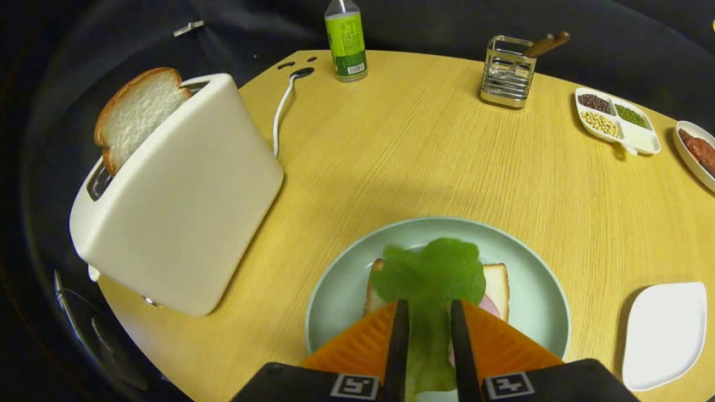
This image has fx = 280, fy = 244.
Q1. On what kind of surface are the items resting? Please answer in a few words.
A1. A light wood-grain tabletop

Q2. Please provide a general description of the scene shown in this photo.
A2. A gripper with orange and black fingers holds a green leafy item above a pale green plate on which a sandwich is being assembled. A white toaster with a slice of bread protruding from it stands to the left. A bottle, a metal utensil holder and several white dishes are arranged around the rest of the table.

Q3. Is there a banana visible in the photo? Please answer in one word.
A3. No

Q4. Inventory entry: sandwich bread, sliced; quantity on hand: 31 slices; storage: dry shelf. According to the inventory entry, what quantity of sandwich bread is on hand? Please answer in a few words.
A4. 31 slices

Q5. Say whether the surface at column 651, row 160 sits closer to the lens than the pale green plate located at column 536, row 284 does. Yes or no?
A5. No.

